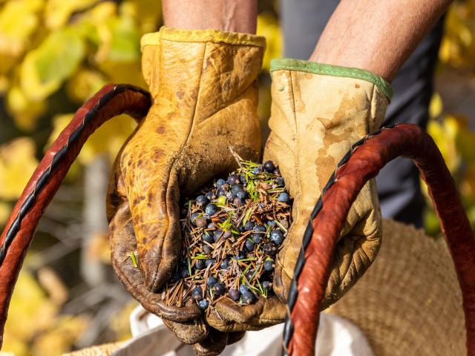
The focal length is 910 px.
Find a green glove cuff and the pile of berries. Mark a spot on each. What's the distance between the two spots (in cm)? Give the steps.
Green glove cuff: pixel (331, 71), depth ≈ 73.8 cm
Pile of berries: pixel (231, 237), depth ≈ 73.0 cm
Offset across the image ≈ 15.6 cm
Depth offset = 73.8 - 73.0 = 0.8 cm
Total distance = √(offset across the image² + depth offset²) = √(15.6² + 0.8²) = 15.6 cm
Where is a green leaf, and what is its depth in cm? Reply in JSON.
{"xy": [51, 64], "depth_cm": 109.3}
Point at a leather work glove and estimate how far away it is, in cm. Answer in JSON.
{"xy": [181, 156], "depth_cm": 75.4}
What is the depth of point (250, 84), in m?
0.823
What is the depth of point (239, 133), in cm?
80.0
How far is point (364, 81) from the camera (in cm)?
73.2
